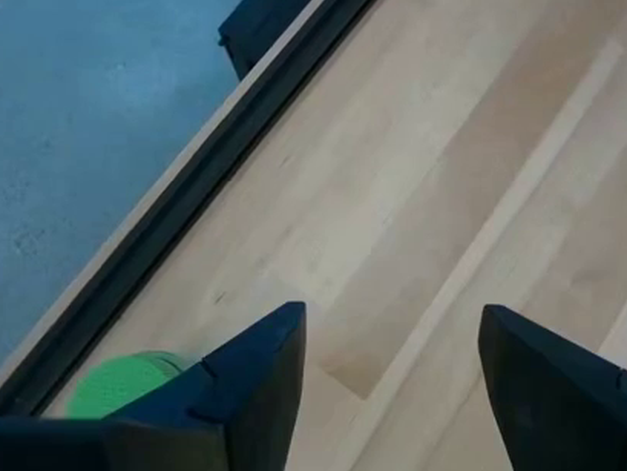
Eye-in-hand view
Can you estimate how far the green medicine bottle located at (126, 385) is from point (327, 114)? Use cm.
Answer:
21.3 centimeters
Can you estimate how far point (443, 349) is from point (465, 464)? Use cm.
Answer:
6.2 centimeters
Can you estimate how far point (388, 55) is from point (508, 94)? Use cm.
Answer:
8.7 centimeters
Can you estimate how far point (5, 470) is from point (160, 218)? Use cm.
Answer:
28.9 centimeters
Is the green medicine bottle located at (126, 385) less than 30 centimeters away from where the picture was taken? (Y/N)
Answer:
Y
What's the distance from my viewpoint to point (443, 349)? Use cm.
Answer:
28.2 centimeters
